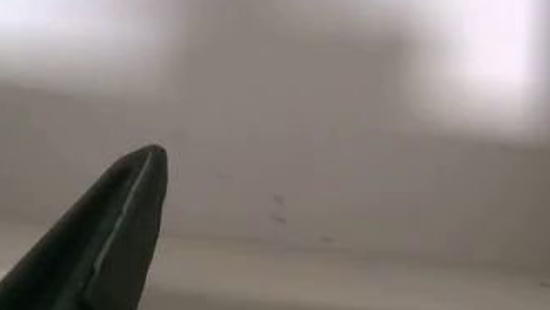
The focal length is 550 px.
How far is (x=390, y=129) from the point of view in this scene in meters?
0.275

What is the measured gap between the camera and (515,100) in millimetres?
266

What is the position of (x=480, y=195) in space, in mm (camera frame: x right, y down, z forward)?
(105, 21, 267)

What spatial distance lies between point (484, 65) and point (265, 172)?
0.123 m

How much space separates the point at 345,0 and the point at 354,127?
62 millimetres

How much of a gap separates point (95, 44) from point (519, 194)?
0.739 feet

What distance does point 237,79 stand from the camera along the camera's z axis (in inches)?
11.09

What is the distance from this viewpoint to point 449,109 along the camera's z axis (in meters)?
0.271

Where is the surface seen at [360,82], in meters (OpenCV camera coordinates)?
(0.044, -0.036, 0.275)

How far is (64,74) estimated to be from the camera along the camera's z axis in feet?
0.947

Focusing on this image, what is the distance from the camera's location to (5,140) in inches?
11.48

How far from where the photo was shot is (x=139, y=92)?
0.287 m

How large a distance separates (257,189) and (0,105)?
0.135m

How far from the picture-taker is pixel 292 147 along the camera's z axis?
0.282 metres

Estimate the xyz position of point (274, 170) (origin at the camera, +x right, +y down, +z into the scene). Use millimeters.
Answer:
(0, 8, 283)

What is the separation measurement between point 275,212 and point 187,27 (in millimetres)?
103

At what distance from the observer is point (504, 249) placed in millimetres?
269

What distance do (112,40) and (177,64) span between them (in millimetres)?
34
